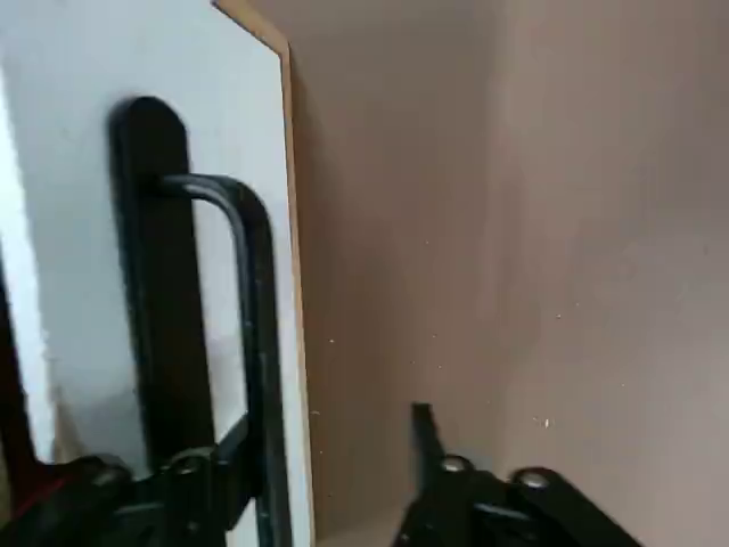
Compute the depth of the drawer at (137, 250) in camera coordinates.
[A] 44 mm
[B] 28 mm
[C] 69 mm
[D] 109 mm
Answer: [D]
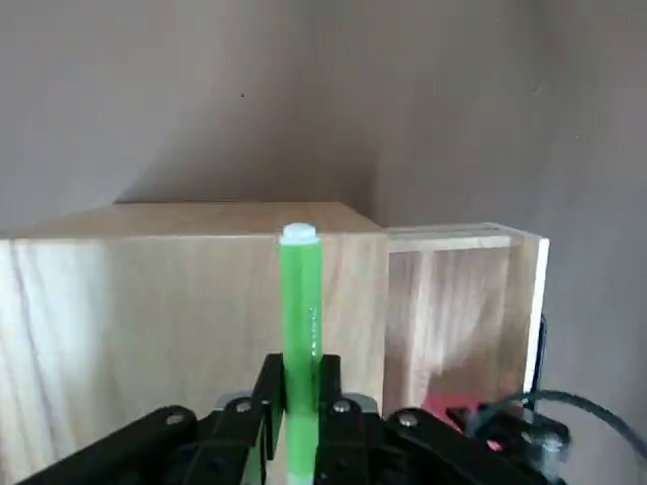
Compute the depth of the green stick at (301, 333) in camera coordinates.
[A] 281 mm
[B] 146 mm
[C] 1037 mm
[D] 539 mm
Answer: [B]
